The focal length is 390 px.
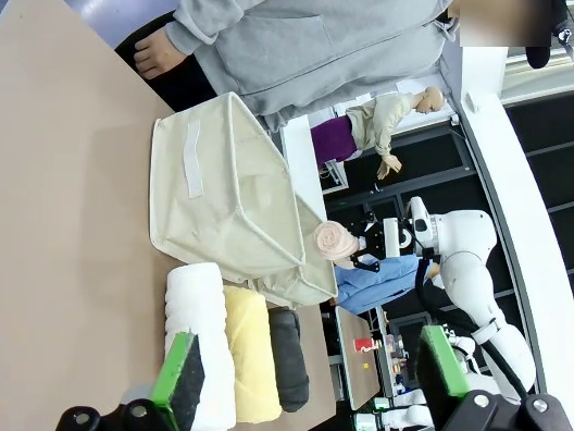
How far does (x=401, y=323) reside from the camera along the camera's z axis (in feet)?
13.668

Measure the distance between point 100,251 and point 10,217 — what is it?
5.01 inches

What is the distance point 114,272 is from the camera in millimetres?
423

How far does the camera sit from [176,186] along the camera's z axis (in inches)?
20.75

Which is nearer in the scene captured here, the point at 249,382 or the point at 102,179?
the point at 102,179

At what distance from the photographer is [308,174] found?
5.766ft

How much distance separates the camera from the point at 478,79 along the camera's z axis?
11.423 feet

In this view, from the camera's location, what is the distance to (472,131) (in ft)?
12.395

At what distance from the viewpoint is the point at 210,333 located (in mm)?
459

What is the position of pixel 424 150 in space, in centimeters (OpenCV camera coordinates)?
(146.3, -70.0, 400.6)

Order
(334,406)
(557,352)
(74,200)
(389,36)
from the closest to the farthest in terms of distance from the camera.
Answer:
(74,200) < (389,36) < (334,406) < (557,352)

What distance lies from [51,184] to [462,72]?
384.3 centimetres

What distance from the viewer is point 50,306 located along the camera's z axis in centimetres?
31.9

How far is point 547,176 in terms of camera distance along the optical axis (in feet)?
11.047

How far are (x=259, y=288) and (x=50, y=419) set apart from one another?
551 millimetres

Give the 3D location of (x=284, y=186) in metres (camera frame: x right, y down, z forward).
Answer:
(-0.006, -0.058, 0.790)

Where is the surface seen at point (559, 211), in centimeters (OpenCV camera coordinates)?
(266.8, -5.9, 323.2)

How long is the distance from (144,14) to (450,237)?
196.2cm

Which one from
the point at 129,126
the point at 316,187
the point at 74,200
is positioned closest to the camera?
the point at 74,200

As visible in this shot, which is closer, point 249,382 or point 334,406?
point 249,382

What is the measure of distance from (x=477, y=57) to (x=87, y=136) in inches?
145.68

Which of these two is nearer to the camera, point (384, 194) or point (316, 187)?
point (316, 187)

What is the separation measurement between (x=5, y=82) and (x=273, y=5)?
1.696 ft
